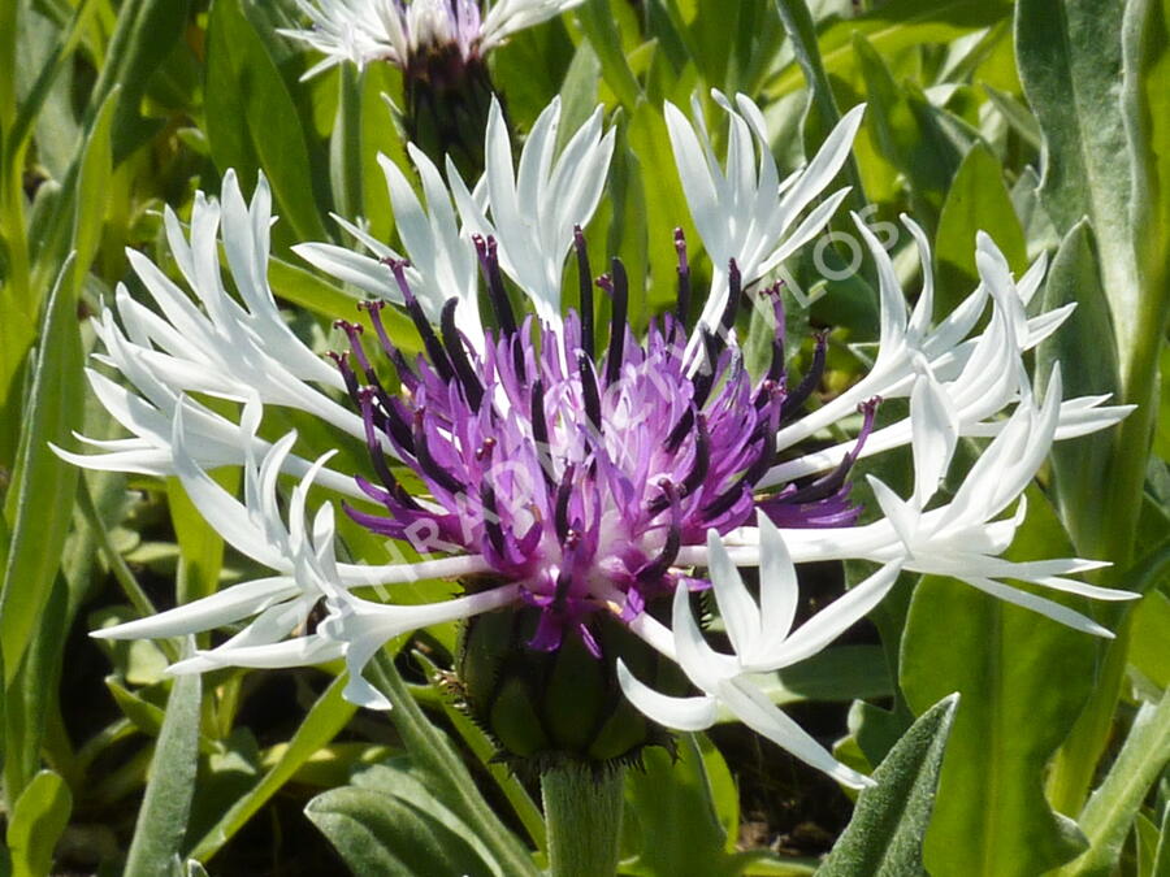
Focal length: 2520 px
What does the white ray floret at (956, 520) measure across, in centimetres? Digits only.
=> 1.1
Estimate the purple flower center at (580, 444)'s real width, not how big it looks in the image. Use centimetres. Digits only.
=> 3.0
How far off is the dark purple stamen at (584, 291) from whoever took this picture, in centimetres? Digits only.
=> 17.1
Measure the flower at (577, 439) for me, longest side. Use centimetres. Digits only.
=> 6.3
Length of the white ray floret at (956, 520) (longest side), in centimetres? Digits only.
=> 2.3
